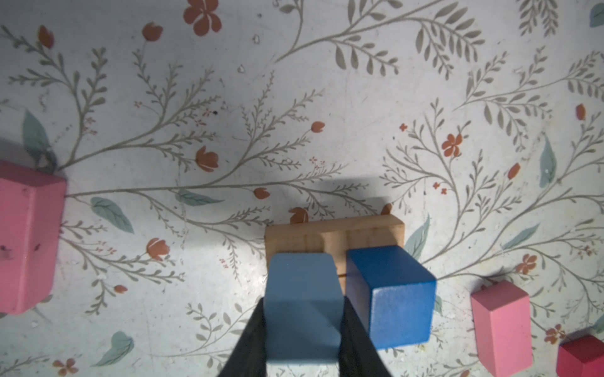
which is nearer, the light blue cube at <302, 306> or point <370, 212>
the light blue cube at <302, 306>

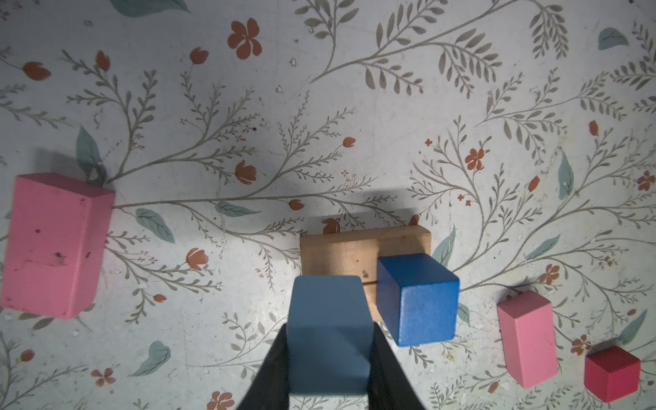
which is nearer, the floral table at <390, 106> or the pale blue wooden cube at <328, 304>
the pale blue wooden cube

